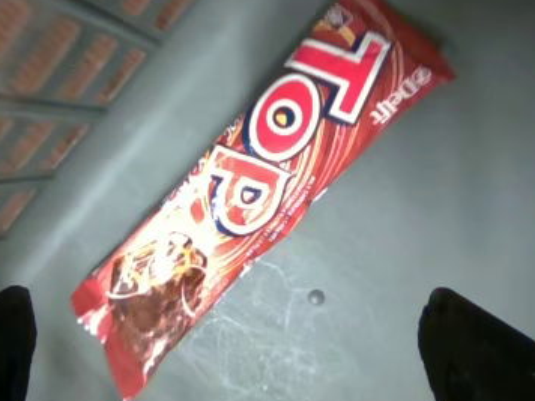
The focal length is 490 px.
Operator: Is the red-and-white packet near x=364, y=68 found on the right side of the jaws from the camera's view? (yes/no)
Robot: yes
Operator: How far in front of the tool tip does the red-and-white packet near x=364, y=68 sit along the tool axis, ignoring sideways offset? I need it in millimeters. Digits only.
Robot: 95
